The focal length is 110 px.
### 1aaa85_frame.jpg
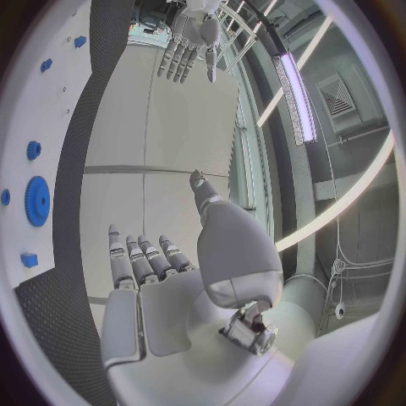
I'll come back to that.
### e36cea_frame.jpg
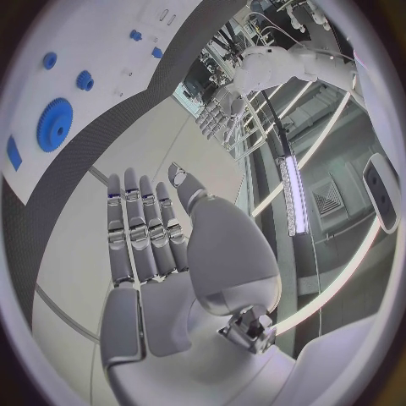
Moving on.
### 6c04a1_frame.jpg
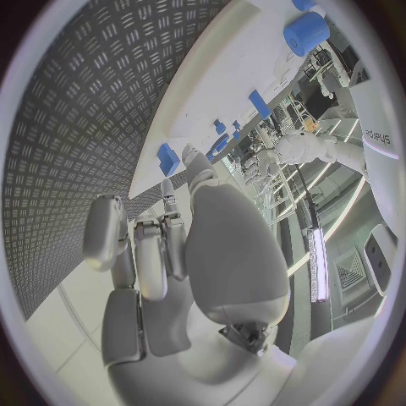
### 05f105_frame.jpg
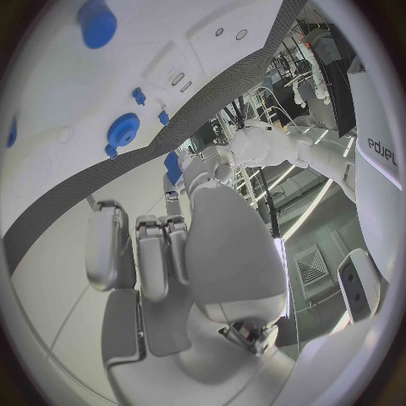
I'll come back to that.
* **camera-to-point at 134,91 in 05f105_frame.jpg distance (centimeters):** 11.2
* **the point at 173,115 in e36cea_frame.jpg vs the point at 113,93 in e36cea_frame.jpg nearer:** point at 113,93 in e36cea_frame.jpg
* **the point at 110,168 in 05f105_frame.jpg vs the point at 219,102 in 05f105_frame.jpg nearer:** point at 110,168 in 05f105_frame.jpg
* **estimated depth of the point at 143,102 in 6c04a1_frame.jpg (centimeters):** 6.5
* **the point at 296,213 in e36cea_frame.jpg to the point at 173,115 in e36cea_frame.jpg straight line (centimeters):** 134.8
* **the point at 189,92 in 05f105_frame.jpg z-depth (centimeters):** 20.8
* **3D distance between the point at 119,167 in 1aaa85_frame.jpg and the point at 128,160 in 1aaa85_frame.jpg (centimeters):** 7.0
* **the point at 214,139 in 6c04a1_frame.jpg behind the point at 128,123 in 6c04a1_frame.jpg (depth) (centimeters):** 18.6
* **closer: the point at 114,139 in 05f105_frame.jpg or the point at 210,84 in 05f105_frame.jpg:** point at 114,139 in 05f105_frame.jpg
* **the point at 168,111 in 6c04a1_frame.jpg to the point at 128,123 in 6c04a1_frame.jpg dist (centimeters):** 3.3
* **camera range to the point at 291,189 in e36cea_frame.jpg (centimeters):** 52.1
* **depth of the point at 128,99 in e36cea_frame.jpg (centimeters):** 23.6
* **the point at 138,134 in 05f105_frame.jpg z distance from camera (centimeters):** 22.7
